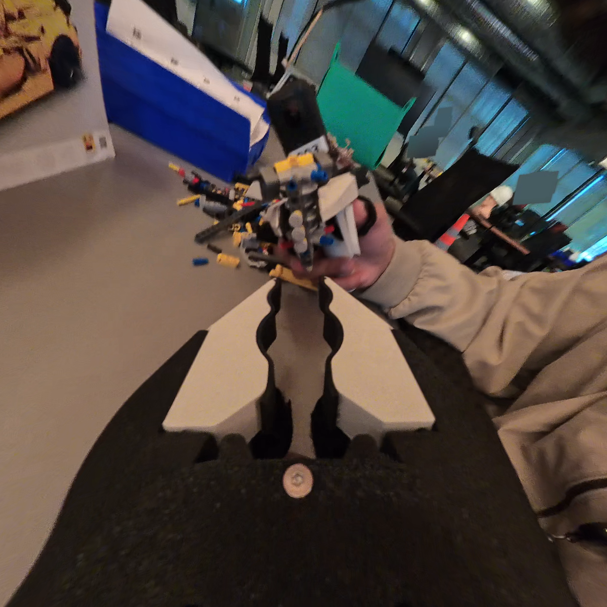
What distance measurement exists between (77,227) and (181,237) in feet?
0.284

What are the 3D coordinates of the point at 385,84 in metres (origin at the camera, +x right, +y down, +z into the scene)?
(1.430, -3.815, 4.438)

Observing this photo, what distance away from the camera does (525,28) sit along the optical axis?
3.486 meters

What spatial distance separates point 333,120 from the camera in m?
1.156

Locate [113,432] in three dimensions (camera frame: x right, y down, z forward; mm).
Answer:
(-46, 31, 61)

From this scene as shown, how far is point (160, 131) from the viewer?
37.8 cm

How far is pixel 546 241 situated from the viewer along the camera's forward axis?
3.096m

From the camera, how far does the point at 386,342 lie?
3.50 inches

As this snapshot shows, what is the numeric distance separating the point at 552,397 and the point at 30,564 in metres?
0.474

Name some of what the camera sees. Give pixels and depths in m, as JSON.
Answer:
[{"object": "small grey toy-brick assembly", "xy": [300, 213], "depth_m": 0.145}, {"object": "blue bin", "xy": [170, 108], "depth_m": 0.355}, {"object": "grey table", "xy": [82, 262], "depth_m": 0.205}]

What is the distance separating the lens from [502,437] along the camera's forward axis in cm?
31.0

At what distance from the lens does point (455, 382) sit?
308 mm

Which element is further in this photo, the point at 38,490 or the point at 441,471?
the point at 38,490

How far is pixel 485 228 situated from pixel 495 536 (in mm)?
3758

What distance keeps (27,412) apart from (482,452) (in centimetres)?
20.2

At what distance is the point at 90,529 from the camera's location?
0.046 meters

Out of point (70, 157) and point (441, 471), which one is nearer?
point (441, 471)

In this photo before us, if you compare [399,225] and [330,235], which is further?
[399,225]
